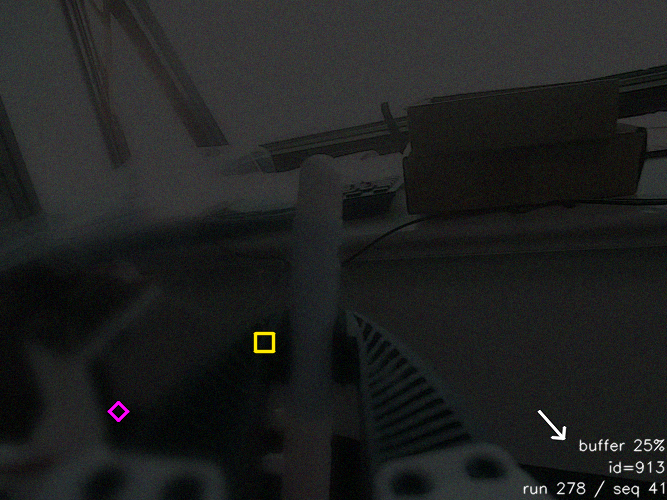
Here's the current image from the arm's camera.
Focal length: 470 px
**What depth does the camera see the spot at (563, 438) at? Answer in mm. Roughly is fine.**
approximately 455 millimetres

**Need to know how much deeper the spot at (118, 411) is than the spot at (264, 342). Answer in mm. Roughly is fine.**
approximately 678 millimetres

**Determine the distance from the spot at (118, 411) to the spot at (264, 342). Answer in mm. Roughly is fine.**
approximately 808 millimetres

